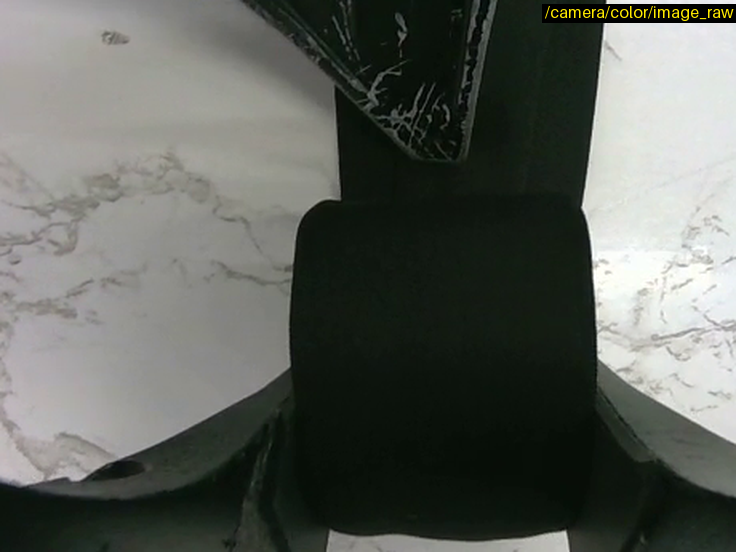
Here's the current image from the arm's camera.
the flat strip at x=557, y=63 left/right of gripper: right
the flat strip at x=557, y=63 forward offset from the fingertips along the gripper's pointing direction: 0.049 metres
